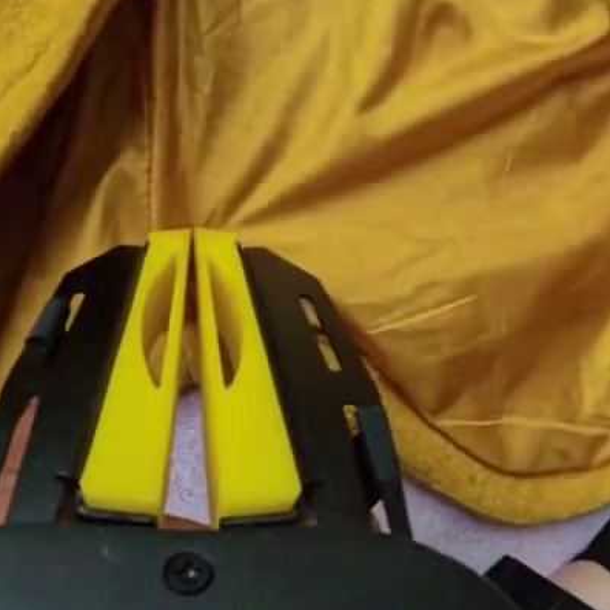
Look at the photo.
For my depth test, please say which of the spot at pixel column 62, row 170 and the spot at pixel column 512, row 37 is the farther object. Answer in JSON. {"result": "spot at pixel column 512, row 37"}
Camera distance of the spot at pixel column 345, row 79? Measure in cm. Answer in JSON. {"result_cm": 17.1}
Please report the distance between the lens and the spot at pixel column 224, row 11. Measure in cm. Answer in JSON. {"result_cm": 16.6}
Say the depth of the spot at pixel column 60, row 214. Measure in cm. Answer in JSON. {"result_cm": 15.7}
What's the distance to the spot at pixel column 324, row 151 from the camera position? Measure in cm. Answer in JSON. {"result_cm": 17.3}
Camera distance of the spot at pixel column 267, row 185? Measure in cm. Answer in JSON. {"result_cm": 17.5}
